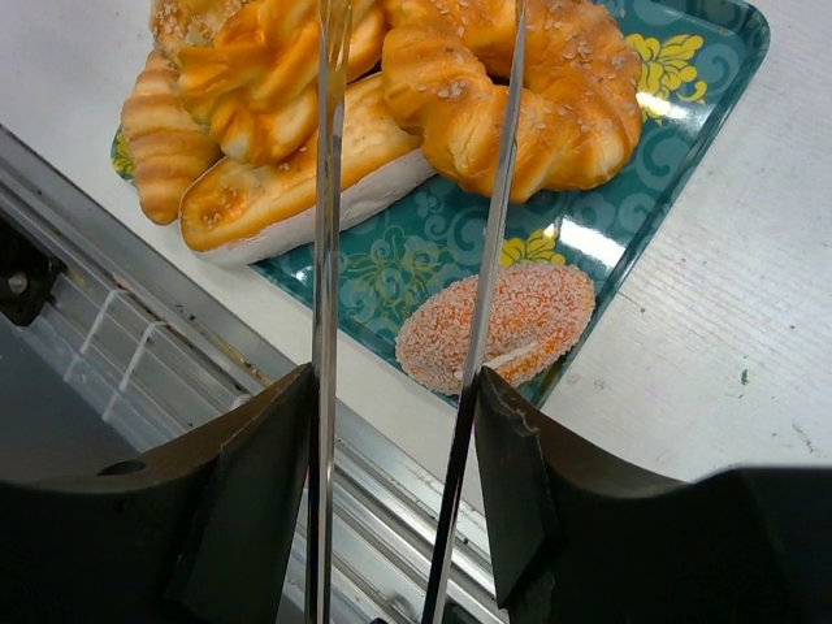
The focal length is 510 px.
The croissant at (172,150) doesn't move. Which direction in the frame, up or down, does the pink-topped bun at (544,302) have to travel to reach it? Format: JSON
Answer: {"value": "up"}
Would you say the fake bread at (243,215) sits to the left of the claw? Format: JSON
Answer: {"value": true}
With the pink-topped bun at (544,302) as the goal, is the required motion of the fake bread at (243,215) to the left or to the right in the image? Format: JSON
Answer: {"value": "right"}
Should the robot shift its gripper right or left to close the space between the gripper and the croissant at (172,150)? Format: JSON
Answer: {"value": "left"}
